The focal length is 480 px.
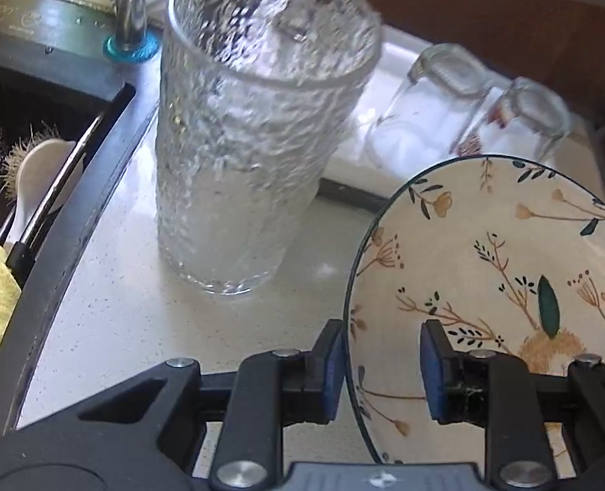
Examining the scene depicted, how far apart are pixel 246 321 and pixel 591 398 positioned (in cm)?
20.5

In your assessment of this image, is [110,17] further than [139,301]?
Yes

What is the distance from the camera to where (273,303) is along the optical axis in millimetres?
271

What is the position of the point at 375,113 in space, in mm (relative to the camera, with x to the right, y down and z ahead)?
(50, -92, 325)

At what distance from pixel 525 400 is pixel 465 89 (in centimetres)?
24.3

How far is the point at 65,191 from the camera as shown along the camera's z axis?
293 mm

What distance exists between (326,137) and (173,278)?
0.441 feet

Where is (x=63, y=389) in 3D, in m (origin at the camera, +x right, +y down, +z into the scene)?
(-0.125, 0.073, 0.218)

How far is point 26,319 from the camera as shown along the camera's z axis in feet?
0.752

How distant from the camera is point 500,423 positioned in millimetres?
71

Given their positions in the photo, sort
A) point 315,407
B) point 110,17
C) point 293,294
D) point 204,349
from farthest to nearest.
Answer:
point 110,17 > point 293,294 > point 204,349 > point 315,407

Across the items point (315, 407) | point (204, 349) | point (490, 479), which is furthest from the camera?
point (204, 349)

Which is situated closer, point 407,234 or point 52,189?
point 407,234

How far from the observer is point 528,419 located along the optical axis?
0.232 feet

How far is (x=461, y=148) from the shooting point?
324 millimetres

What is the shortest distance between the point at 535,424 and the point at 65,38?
398 millimetres

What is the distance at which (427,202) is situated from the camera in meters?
0.195

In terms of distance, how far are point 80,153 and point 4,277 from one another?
10.1 centimetres

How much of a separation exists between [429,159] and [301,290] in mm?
135

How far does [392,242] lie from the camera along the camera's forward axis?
189 mm

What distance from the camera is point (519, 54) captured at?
281 millimetres

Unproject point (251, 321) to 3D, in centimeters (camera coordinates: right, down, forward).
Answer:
(-2.9, 4.1, 26.2)

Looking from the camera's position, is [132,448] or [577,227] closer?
[132,448]
